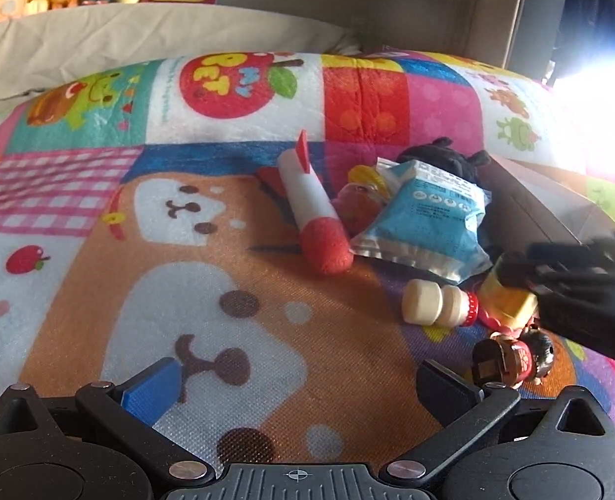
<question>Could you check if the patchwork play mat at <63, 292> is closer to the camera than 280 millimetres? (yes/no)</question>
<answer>Yes</answer>
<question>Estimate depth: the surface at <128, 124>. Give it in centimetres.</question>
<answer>37.0 centimetres</answer>
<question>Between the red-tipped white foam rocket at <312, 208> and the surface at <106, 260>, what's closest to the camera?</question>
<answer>The surface at <106, 260></answer>
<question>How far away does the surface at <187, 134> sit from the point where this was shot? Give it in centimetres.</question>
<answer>38.1 centimetres</answer>
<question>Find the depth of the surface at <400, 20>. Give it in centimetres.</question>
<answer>102.4 centimetres</answer>
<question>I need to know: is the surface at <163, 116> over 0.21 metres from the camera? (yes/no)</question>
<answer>Yes</answer>
